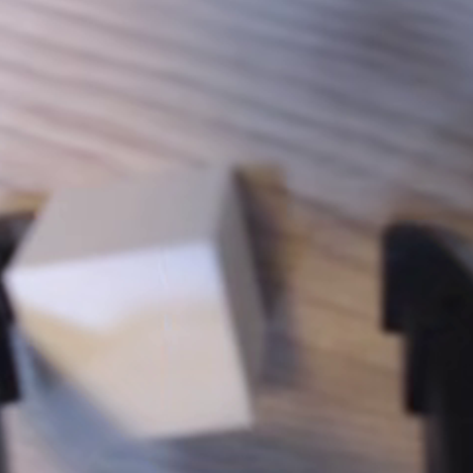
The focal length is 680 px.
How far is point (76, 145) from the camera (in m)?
0.107
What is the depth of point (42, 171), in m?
0.109
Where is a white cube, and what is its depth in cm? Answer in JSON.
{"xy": [151, 299], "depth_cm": 9.4}
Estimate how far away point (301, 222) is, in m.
0.109
